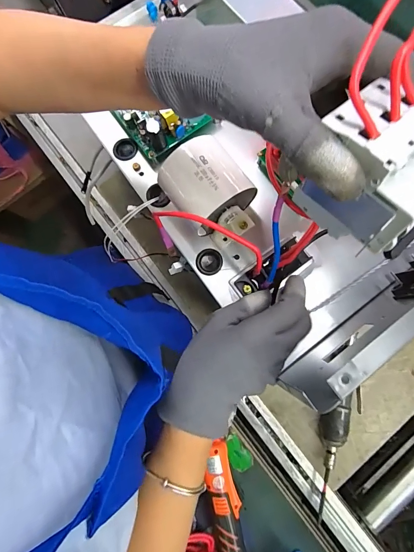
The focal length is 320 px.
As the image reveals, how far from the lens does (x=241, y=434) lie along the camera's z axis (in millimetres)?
559

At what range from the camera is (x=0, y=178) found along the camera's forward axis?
100.3cm

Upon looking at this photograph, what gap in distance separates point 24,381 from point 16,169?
1020 mm

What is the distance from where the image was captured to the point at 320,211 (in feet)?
0.655

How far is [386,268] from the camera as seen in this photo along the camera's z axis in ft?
1.111

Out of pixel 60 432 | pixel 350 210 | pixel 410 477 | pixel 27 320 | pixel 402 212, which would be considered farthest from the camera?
pixel 410 477

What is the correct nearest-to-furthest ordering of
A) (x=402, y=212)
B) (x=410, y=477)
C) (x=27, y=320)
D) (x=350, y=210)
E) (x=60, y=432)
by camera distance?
(x=402, y=212), (x=350, y=210), (x=60, y=432), (x=27, y=320), (x=410, y=477)

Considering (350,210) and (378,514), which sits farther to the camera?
(378,514)

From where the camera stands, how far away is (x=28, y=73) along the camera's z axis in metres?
0.223

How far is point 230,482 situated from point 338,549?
0.216 meters

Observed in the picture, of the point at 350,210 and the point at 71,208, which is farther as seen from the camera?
the point at 71,208

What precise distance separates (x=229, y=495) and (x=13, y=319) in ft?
1.474

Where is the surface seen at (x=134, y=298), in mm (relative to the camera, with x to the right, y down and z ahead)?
(-102, 28, 466)

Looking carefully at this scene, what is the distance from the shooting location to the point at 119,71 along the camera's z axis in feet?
0.635

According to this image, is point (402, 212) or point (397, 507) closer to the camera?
point (402, 212)

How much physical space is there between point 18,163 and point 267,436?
1.024 metres

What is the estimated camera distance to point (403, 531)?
1.231 m

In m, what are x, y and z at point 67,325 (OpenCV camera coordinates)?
(-0.110, 0.037, 0.264)

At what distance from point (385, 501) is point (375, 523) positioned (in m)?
0.040

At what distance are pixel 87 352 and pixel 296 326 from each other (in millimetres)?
173

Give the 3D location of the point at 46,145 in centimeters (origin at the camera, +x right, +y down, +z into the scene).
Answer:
(-33.5, -27.7, 65.5)

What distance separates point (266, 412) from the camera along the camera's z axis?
57.7 cm

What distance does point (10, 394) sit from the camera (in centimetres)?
18.7
